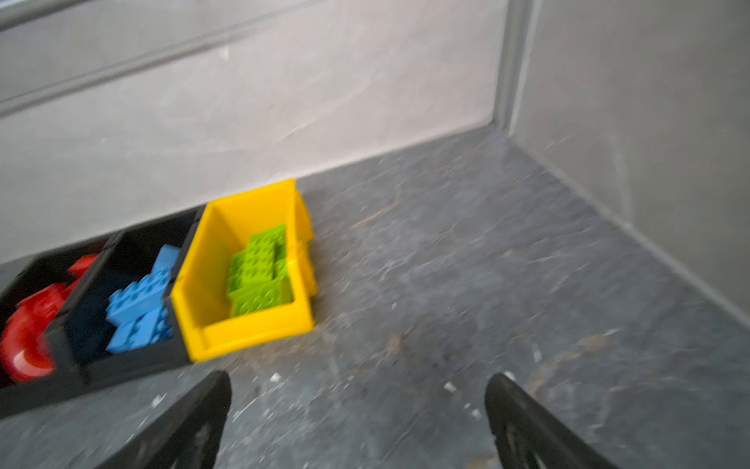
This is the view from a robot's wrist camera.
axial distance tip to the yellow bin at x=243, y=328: 12.5 cm
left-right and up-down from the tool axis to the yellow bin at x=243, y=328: 10.7 cm to the left, 10.0 cm down
